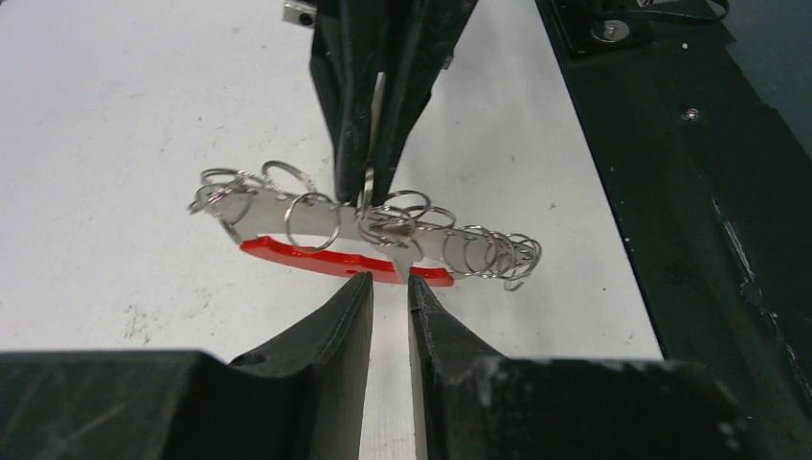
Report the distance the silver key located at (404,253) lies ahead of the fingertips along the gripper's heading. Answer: 2.2 cm from the fingertips.
